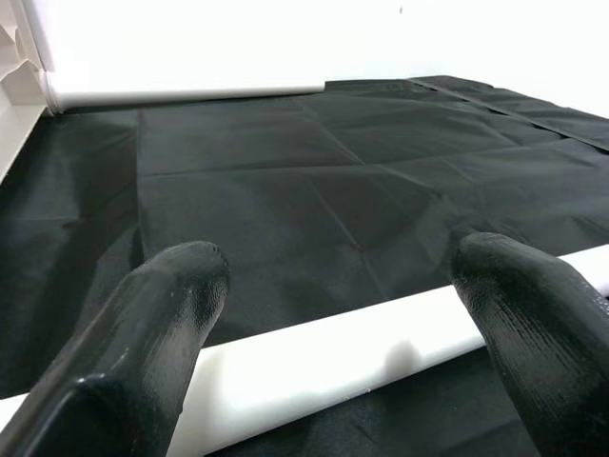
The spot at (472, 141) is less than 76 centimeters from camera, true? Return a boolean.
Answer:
True
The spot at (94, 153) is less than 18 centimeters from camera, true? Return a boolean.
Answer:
False
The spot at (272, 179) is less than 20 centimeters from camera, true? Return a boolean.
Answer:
False
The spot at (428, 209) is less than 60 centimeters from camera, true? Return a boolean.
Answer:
True
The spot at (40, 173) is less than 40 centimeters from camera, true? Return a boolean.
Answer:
True
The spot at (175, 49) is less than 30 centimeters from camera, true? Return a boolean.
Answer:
False
